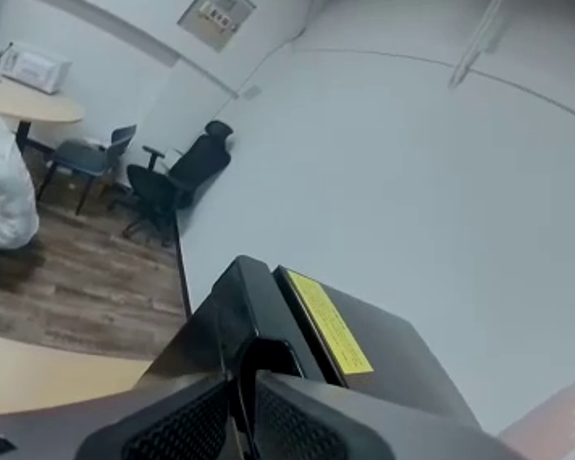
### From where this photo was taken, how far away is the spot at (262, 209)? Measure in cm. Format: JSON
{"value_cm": 149}

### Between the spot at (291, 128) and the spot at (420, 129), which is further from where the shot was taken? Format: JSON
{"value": "spot at (291, 128)"}

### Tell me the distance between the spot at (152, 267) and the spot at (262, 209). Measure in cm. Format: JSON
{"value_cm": 105}

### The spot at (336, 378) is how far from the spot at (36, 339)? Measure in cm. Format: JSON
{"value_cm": 142}

